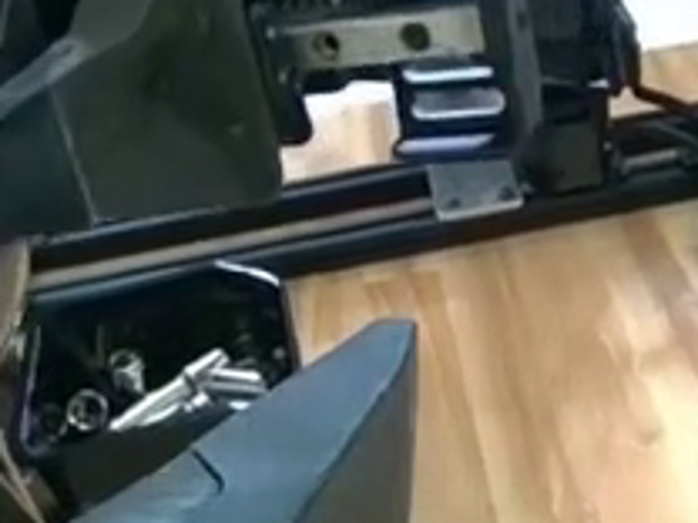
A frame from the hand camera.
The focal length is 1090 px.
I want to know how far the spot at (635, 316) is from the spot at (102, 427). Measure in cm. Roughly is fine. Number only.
28
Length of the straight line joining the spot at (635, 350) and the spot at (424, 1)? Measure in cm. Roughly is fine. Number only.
36
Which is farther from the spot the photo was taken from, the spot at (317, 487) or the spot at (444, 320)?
spot at (444, 320)
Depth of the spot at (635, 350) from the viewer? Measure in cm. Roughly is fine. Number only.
55
